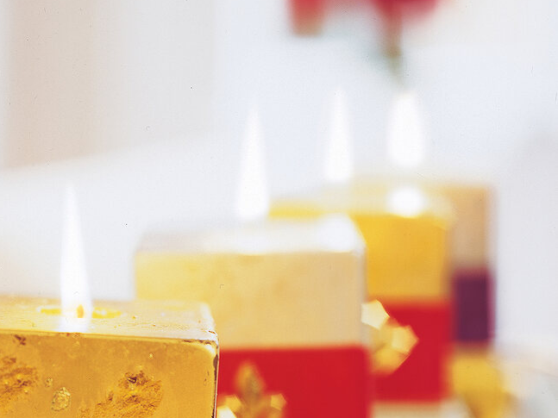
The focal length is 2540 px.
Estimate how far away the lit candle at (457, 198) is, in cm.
93.6
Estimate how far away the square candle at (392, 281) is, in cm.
86.2
